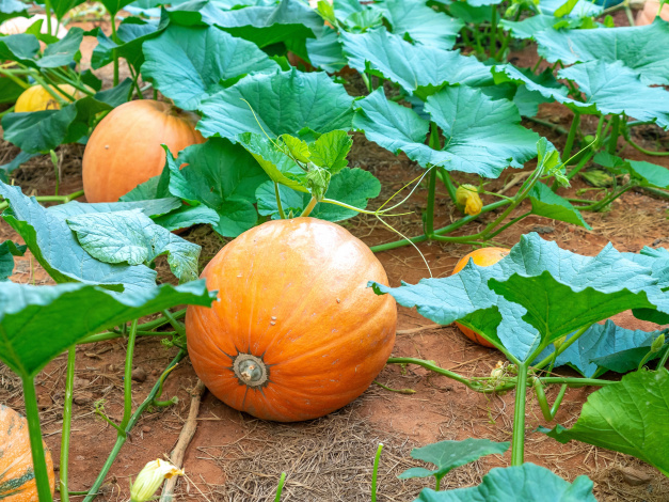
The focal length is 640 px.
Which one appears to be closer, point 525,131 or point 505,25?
point 525,131

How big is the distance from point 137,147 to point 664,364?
6.92ft

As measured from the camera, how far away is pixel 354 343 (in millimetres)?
1754

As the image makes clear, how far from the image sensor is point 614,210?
9.70ft

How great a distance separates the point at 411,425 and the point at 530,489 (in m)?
0.72

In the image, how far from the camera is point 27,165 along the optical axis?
3.40 metres

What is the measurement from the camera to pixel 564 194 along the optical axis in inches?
123

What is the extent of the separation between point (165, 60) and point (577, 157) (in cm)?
203

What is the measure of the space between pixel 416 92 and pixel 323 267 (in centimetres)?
96

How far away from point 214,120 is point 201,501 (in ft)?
4.20

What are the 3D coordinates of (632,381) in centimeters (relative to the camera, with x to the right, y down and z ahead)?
(66, 29, 143)

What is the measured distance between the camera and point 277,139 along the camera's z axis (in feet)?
6.71

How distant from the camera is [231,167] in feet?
7.60

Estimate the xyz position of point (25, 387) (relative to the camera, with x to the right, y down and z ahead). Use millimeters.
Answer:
(-579, 255, 1184)

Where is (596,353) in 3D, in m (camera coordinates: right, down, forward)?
(0.80, 0.31, 1.95)

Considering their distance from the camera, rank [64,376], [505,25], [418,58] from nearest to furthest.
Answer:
1. [64,376]
2. [418,58]
3. [505,25]

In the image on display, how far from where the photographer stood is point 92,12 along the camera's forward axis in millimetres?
5233

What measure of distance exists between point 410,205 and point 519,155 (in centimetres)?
86

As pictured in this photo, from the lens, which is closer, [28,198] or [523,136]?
[28,198]

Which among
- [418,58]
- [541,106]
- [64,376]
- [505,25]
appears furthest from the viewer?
[541,106]

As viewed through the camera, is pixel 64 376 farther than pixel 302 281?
Yes

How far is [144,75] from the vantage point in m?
2.58

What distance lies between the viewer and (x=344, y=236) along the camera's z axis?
1918 mm
